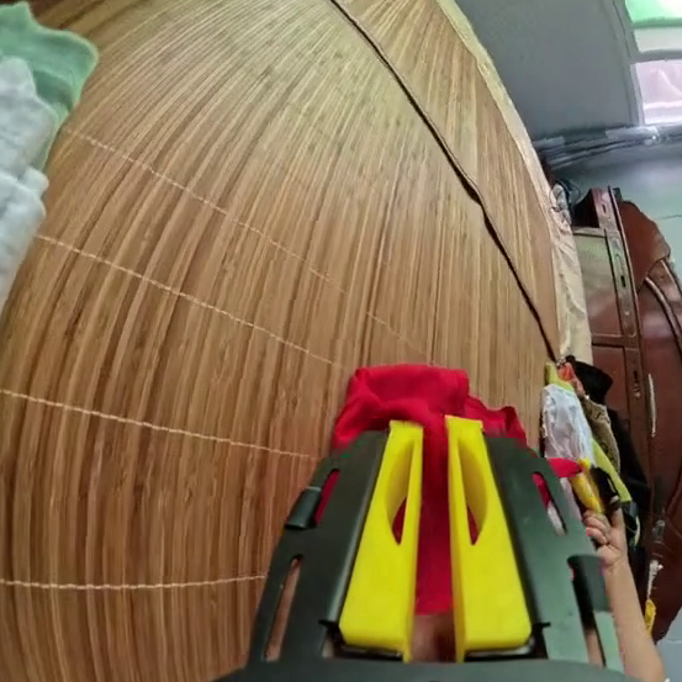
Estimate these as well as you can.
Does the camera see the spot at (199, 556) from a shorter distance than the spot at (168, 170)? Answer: Yep.
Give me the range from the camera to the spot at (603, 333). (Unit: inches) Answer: 49.6 inches.
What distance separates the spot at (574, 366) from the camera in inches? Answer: 39.5 inches.
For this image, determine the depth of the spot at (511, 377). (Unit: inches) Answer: 21.4 inches.
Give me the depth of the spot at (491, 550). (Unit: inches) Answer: 2.4 inches.
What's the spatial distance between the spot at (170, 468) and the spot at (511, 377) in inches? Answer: 21.4 inches.
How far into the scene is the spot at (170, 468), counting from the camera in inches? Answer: 5.7 inches.
